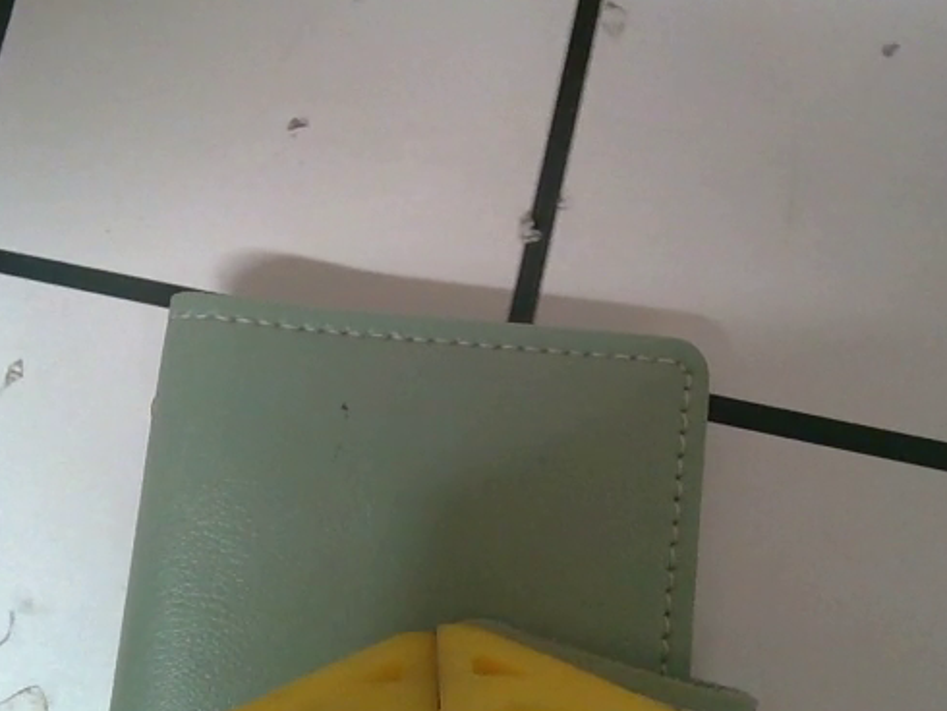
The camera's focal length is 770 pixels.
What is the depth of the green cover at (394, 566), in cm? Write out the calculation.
True size ≈ 7.5 cm
Edges: (136, 542), (692, 595)
Apparent size = √((692 - 136)² + (595 - 542)²) = 559 px
Distance = focal length · true size / apparent size = 770 · 7.5 / 559 = 10.3 cm
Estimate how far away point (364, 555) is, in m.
0.101
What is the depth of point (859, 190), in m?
0.109
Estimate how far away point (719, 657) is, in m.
0.106
